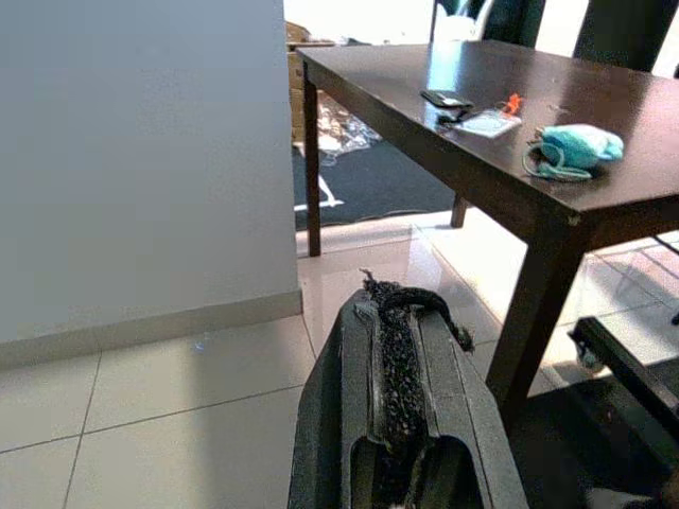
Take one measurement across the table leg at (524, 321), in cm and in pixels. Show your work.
Actual span ≈ 5.2 cm
Edges: (508, 315), (552, 331)
Apparent span = √((552 - 508)² + (331 - 315)²) = 47 px
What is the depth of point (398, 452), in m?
0.068
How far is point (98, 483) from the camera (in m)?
0.828
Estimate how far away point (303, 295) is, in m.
1.234
